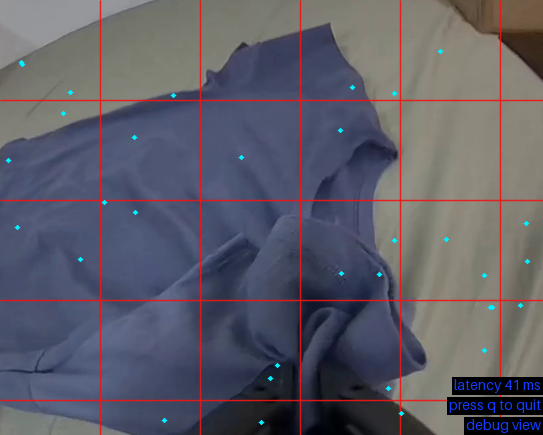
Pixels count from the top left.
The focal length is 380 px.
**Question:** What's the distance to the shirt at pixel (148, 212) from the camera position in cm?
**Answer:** 39.5 cm

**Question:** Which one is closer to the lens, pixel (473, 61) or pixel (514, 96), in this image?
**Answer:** pixel (514, 96)

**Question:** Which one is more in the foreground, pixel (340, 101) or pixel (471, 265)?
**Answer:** pixel (471, 265)

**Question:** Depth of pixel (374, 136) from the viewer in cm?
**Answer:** 37.3 cm

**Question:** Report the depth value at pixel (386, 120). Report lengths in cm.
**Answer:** 40.4 cm

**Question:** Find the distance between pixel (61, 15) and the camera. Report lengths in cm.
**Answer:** 104.9 cm

